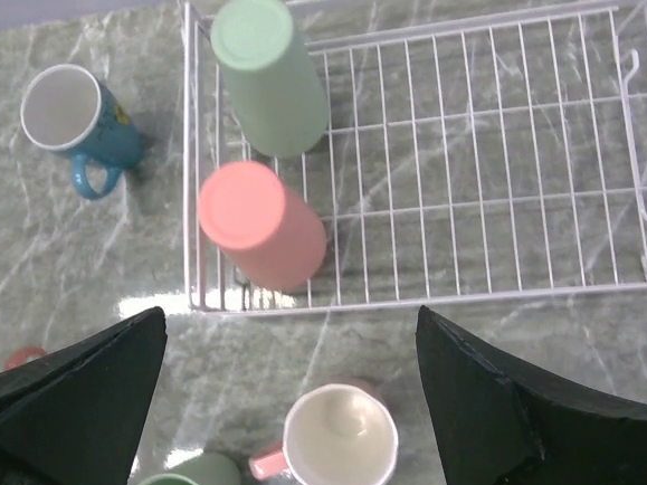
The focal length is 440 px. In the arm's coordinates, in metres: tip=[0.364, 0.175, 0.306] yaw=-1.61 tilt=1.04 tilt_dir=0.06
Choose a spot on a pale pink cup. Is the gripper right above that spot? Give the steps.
Pale pink cup: pixel (262, 224)
Where the gripper would land: (349, 329)
Gap right in the picture ≈ -0.042 m
Gap up in the picture ≈ 0.064 m
Picture right, in the arm's axes = (cos(yaw), sin(yaw)) = (cos(-1.61), sin(-1.61)) = (-0.039, -0.999)
Picture up, in the arm's axes = (-sin(yaw), cos(yaw)) = (0.999, -0.039)
Move = gap right × picture right + gap up × picture up = -0.042 × (-0.039, -0.999) + 0.064 × (0.999, -0.039) = (0.066, 0.039) m
Goal = tip + move = (0.364, 0.175) + (0.066, 0.039) = (0.430, 0.214) m
Length of the move = √(0.066² + 0.039²) = 0.077 m
Lined up (within 0.02 m)? 0.077 ≥ 0.02, so no
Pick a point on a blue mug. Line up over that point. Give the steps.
Blue mug: pixel (73, 116)
Where the gripper would land: (349, 329)
Gap right in the picture ≈ -0.267 m
Gap up in the picture ≈ 0.211 m
Picture right, in the arm's axes = (cos(yaw), sin(yaw)) = (cos(-1.61), sin(-1.61)) = (-0.039, -0.999)
Picture up, in the arm's axes = (-sin(yaw), cos(yaw)) = (0.999, -0.039)
Move = gap right × picture right + gap up × picture up = -0.267 × (-0.039, -0.999) + 0.211 × (0.999, -0.039) = (0.221, 0.259) m
Goal = tip + move = (0.364, 0.175) + (0.221, 0.259) = (0.585, 0.434) m
Length of the move = √(0.221² + 0.259²) = 0.340 m
Lined up to begin with (within 0.02 m)? 0.340 ≥ 0.02, so no
